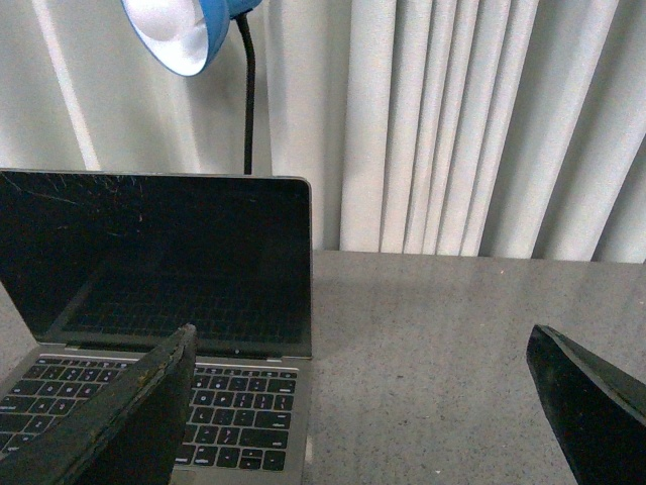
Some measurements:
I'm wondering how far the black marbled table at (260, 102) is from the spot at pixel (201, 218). Black marbled table not visible.
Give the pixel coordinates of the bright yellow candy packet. Bright yellow candy packet not visible.
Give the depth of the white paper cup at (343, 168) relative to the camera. White paper cup not found.
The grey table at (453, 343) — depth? 462 millimetres.
